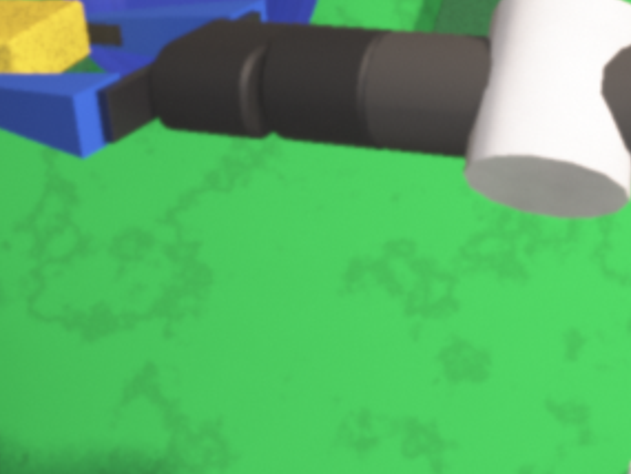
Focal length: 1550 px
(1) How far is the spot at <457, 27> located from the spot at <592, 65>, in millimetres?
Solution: 378
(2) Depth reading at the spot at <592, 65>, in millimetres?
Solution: 548
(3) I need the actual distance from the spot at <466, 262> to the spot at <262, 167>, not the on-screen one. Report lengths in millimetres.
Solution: 136
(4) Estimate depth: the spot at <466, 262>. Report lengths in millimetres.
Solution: 906
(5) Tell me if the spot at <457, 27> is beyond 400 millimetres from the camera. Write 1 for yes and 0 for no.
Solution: 1
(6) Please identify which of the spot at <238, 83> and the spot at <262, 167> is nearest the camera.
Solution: spot at <238, 83>
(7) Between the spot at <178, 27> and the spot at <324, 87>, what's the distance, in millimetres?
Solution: 127
